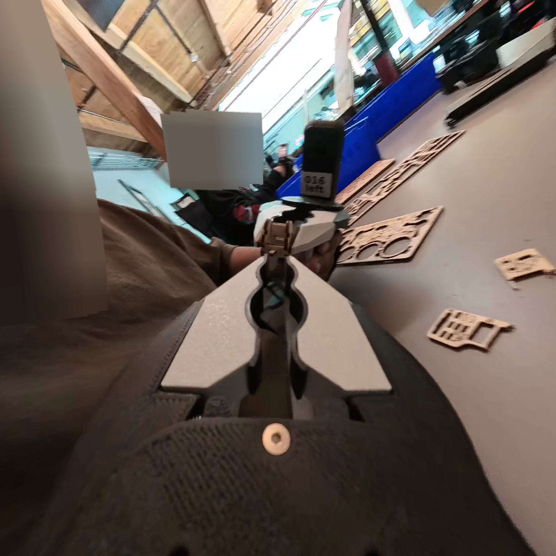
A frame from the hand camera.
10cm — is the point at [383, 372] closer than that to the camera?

Yep

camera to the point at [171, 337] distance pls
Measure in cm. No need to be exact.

Approximately 8cm

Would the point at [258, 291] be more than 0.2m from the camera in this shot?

Nope

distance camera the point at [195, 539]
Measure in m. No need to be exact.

Approximately 0.04m

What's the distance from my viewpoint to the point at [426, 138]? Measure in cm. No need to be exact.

Approximately 49cm

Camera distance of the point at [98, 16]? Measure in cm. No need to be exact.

Approximately 175cm

